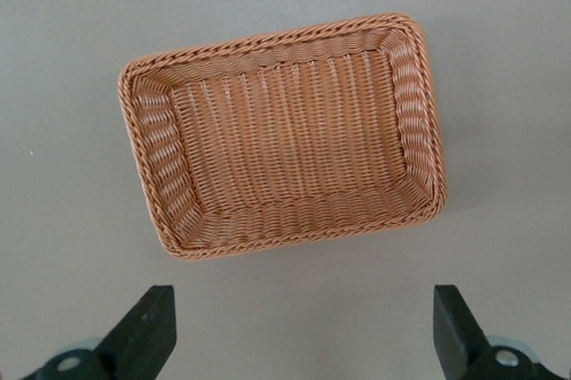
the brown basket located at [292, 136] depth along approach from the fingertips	391 mm
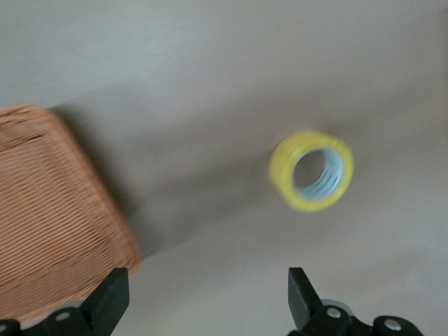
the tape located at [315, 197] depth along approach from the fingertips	247 mm
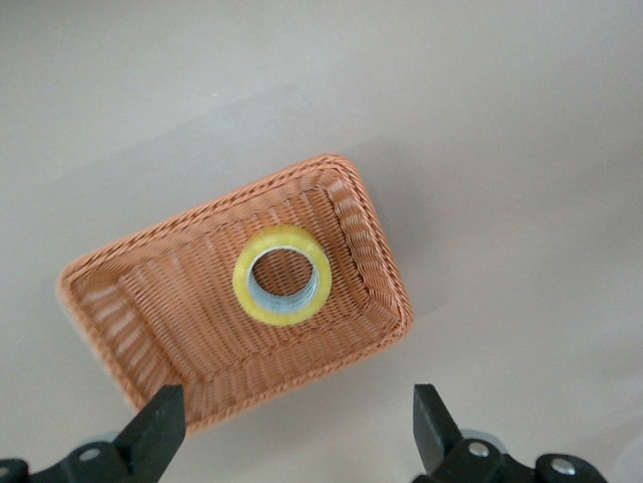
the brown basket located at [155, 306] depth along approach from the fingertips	314 mm
